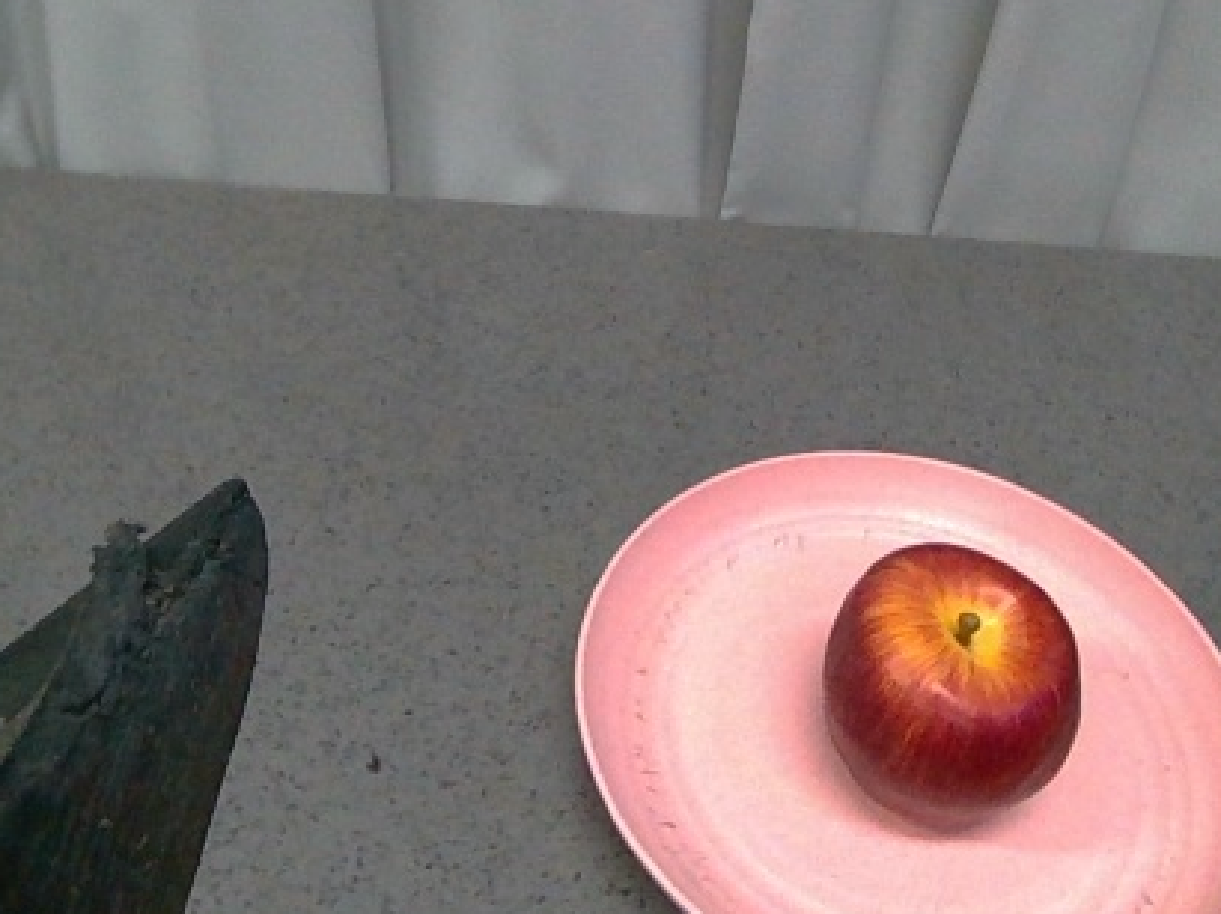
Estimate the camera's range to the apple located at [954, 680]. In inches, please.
13.5 in
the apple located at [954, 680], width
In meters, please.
0.077 m
